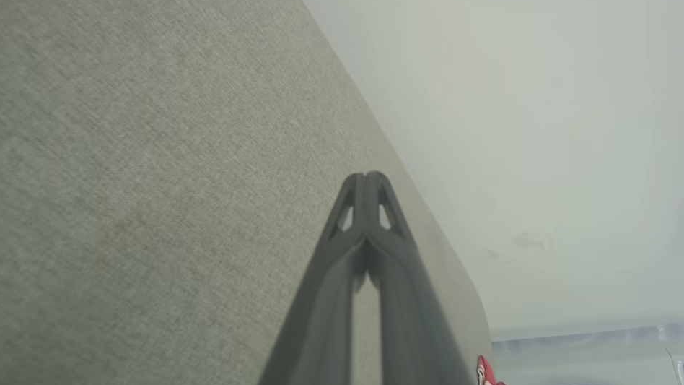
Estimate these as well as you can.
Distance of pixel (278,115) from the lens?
around 0.259m
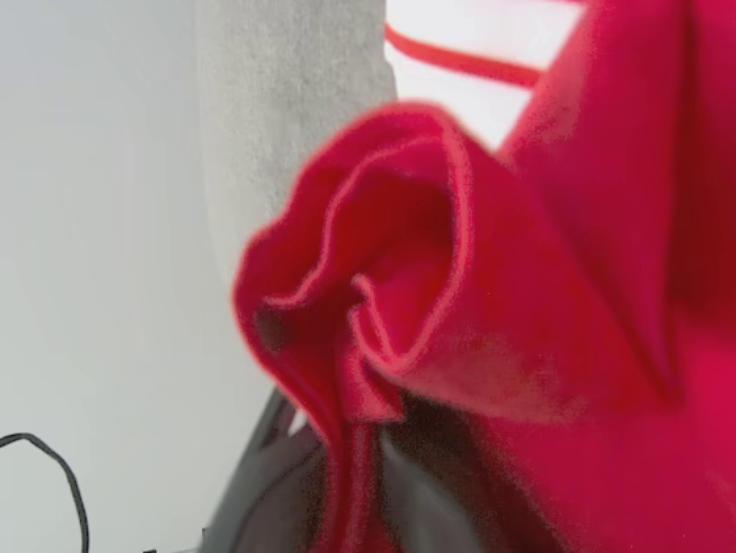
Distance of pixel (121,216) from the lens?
around 0.656m
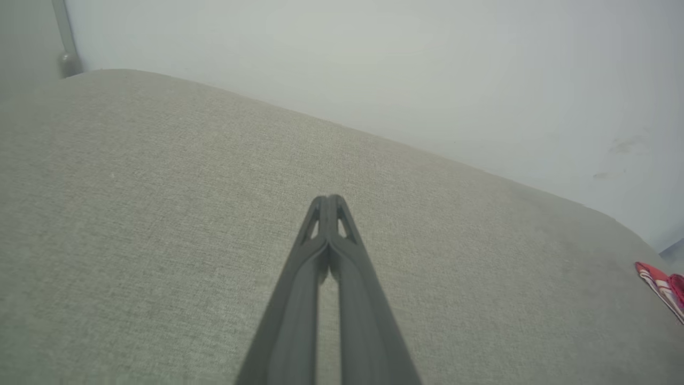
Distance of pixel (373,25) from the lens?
around 0.528m
